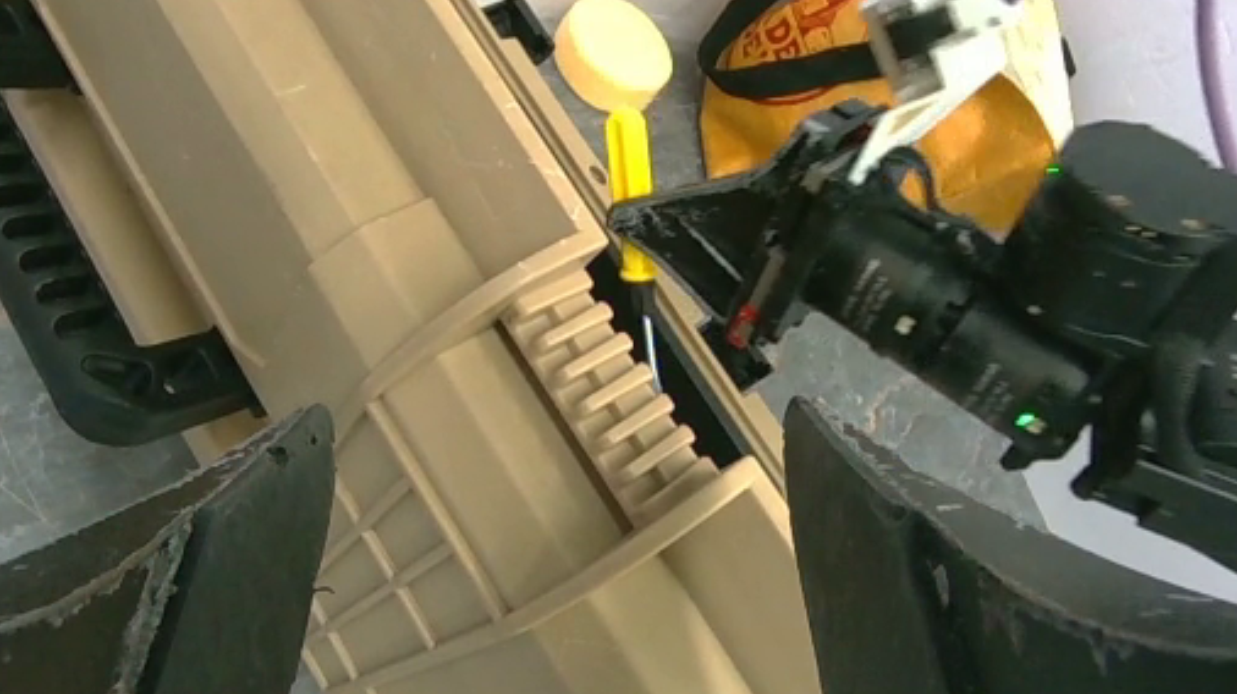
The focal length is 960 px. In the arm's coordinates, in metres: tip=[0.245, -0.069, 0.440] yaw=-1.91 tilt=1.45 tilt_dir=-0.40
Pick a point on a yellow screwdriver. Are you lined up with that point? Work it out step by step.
Yellow screwdriver: pixel (629, 186)
Where the gripper would land if lowered vertically: (428, 533)
Offset right in the image ~ 0.127 m
Offset up in the image ~ 0.224 m
Image right, in the arm's axes = (cos(yaw), sin(yaw)) = (cos(-1.91), sin(-1.91)) = (-0.333, -0.943)
Image up, in the arm's axes = (-sin(yaw), cos(yaw)) = (0.943, -0.333)
Move = offset right * image right + offset up * image up = 0.127 * (-0.333, -0.943) + 0.224 * (0.943, -0.333) = (0.169, -0.194) m
New position = tip + move = (0.245, -0.069) + (0.169, -0.194) = (0.414, -0.263) m
Distance to move = sqrt(0.169**2 + (-0.194)**2) = 0.257 m
Lined up (within 0.02 m)? 0.257 >= 0.02, so no
